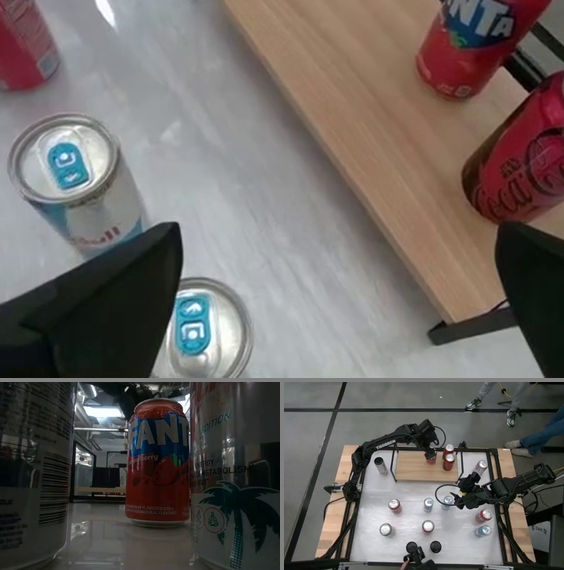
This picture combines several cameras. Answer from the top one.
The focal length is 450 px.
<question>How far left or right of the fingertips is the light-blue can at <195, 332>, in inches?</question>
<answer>2.3 in left</answer>
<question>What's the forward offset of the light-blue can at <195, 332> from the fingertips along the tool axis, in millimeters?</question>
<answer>about 68 mm</answer>
